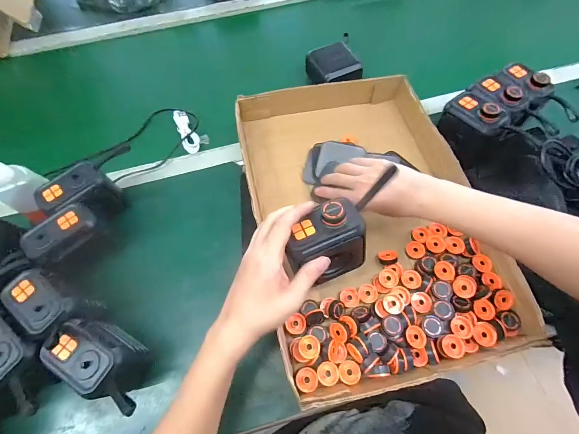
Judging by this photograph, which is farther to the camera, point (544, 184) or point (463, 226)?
point (544, 184)

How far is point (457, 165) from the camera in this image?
0.445 metres

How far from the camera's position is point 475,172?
503mm

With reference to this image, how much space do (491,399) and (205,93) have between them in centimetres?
95.9

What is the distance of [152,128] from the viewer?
61.4 centimetres

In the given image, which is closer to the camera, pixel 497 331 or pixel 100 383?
pixel 100 383

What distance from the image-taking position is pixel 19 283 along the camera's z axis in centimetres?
35.1

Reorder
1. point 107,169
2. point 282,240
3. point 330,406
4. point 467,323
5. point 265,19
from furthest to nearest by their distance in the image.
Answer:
point 265,19
point 107,169
point 467,323
point 330,406
point 282,240

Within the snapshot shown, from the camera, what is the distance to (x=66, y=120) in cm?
84.6

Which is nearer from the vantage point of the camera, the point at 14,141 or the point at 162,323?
the point at 162,323

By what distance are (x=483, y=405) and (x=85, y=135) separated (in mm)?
1138

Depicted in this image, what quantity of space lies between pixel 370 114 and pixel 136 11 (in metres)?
0.639

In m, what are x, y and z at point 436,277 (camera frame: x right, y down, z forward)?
(0.198, 0.082, 0.397)

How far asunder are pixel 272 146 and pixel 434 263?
314mm

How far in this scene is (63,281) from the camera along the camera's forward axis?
1.174 ft

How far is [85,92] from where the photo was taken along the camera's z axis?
2.714 feet

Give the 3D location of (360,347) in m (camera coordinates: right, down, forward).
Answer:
(0.086, 0.159, 0.359)

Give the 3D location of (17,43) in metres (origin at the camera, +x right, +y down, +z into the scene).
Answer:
(-0.629, -0.400, 0.681)

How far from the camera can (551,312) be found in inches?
14.78

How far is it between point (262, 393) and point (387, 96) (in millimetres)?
524

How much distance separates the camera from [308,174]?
1.623 ft

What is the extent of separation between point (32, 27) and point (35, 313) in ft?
2.209

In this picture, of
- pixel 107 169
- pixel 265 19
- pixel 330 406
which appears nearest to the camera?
pixel 330 406
